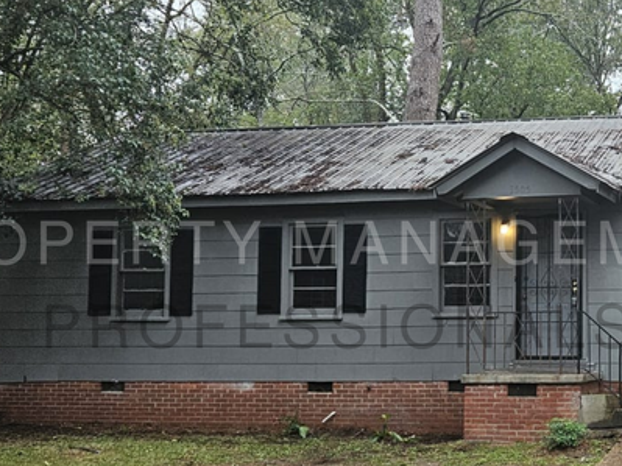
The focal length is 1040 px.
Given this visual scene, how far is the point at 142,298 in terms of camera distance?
48.7 feet

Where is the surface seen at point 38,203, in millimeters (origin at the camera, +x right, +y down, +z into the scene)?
(-3864, -418, 14847)

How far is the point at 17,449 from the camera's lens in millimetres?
12663

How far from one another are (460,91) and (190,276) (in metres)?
16.2

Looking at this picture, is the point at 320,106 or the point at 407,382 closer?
the point at 407,382

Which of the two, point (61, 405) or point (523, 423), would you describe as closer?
point (523, 423)

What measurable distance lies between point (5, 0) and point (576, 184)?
7.66m

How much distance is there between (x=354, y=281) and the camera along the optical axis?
1389 cm

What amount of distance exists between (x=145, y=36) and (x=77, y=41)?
1.45 meters

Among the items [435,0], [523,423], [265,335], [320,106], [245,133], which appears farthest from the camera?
[320,106]

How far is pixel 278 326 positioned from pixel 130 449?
2776 mm

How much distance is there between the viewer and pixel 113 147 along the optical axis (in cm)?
1376

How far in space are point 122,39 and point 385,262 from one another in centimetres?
447

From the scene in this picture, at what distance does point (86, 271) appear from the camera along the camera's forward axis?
49.1ft

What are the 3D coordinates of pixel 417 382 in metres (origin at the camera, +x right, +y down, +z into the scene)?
(1.40, 1.97, 13.64)

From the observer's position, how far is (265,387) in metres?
14.3

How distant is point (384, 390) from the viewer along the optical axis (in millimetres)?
13758

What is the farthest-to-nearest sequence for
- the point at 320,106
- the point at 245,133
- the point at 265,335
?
the point at 320,106 → the point at 245,133 → the point at 265,335

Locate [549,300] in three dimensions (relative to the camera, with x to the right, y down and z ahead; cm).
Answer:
(299, 84, 1295)

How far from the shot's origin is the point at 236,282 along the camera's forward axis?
47.2 ft

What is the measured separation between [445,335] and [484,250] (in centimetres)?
130

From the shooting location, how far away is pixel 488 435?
1187cm

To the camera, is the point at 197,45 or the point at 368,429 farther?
the point at 197,45
